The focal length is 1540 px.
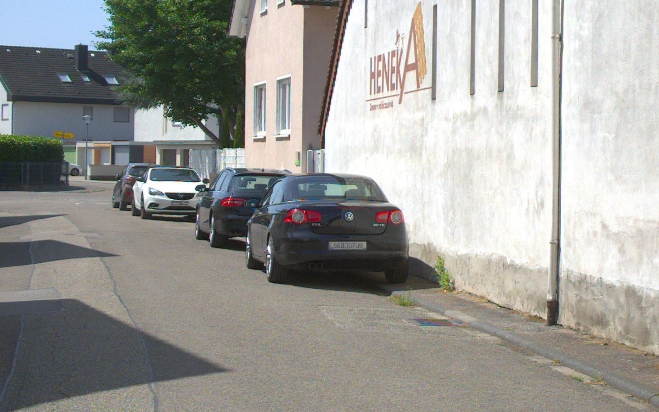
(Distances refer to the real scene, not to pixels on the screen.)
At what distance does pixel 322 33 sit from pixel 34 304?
18.7m

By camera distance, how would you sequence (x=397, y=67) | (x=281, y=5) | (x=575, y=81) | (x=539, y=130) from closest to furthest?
(x=575, y=81) < (x=539, y=130) < (x=397, y=67) < (x=281, y=5)

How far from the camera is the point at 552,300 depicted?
600 inches

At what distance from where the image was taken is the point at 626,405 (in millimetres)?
10167

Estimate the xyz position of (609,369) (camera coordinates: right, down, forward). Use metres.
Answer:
(2.14, 1.24, 11.77)

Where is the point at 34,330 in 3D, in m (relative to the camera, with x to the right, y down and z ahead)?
(-2.68, 1.13, 14.01)

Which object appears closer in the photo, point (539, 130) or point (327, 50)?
point (539, 130)

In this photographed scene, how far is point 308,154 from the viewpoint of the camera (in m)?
34.9

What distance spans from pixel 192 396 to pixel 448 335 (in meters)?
4.73

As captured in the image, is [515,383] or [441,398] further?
[515,383]

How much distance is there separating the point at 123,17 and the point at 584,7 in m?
37.7

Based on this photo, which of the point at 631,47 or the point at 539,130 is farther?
the point at 539,130

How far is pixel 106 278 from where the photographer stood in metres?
19.3

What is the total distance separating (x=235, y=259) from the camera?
23729 millimetres

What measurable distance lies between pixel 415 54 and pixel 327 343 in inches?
380

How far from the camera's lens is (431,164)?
20.6 m

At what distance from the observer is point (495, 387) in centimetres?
1055

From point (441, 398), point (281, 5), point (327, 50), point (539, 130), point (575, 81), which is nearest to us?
point (441, 398)

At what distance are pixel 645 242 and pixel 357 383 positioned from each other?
3335 mm

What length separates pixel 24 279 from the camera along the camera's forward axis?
19.7 meters

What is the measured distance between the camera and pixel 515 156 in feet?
54.1

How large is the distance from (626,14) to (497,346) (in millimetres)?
3056

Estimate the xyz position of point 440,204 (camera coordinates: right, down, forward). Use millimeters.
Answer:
(1459, -22, 20113)
